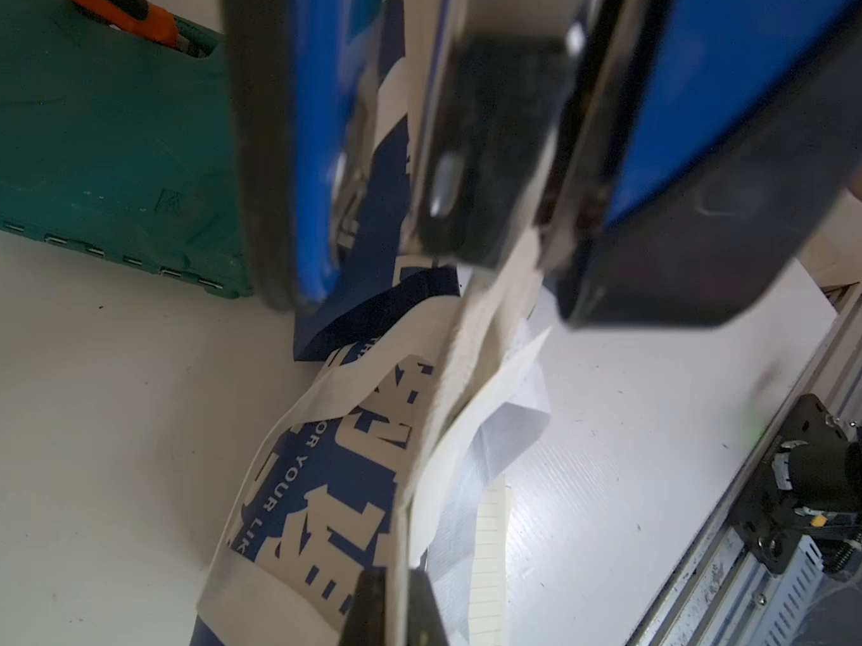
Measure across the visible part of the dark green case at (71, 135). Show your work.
Physical span ≈ 15.0 cm
Edge pixels: (43, 239), (102, 23)
Span in the image = √((102 - 43)² + (239 - 23)²) = 224 px
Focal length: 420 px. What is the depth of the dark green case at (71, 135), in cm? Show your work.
Depth = focal length × physical span / span in the image = 420 × 15.0 / 224 = 28.1 cm
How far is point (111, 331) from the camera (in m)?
0.308
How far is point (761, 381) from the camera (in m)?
0.482
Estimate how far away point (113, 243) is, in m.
0.283
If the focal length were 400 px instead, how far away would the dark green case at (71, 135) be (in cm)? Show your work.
Depth = focal length × physical span / span in the image = 400 × 15.0 / 224 = 26.8 cm
